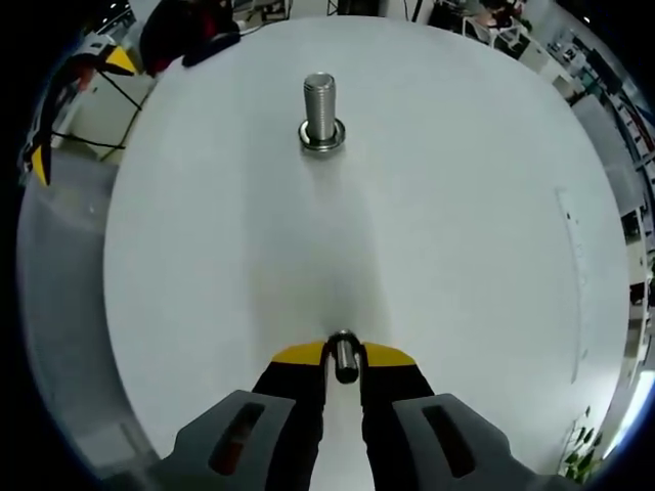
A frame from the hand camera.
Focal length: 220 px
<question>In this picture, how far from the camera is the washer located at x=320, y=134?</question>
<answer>about 13.7 cm</answer>
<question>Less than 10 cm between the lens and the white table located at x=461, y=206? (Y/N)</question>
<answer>N</answer>
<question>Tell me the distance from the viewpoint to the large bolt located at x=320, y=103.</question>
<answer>about 10.9 cm</answer>
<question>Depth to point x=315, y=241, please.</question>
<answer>about 14.7 cm</answer>
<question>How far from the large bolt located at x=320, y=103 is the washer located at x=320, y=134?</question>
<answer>about 2.9 cm</answer>
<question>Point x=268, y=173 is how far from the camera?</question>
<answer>about 15.6 cm</answer>
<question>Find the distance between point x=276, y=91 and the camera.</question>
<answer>about 17.6 cm</answer>
